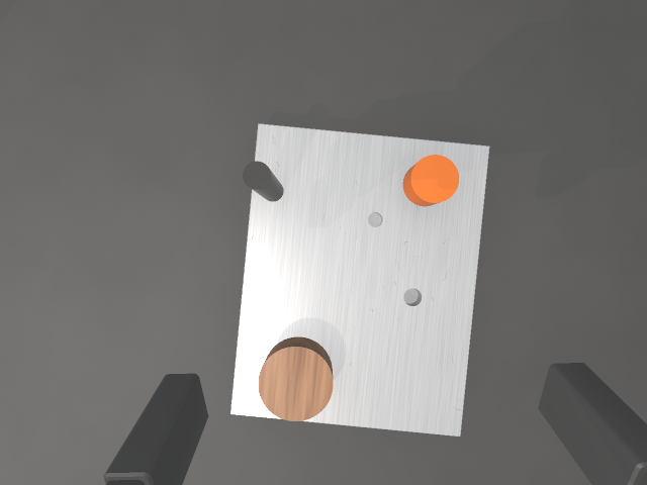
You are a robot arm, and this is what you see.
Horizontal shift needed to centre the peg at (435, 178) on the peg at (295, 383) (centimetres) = 12.5
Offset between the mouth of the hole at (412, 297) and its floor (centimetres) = 0.7
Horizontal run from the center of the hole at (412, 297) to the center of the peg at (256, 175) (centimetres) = 9.8
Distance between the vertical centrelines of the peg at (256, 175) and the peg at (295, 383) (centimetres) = 10.1
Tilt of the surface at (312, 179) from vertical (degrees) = 90
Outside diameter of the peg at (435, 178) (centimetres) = 2.4
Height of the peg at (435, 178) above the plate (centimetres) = 1.7
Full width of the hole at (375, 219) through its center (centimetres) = 0.8
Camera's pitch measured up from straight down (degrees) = 0
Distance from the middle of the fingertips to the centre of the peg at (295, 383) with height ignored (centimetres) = 4.0
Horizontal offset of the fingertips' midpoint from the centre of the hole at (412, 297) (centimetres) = 3.8
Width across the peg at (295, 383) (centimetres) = 3.8
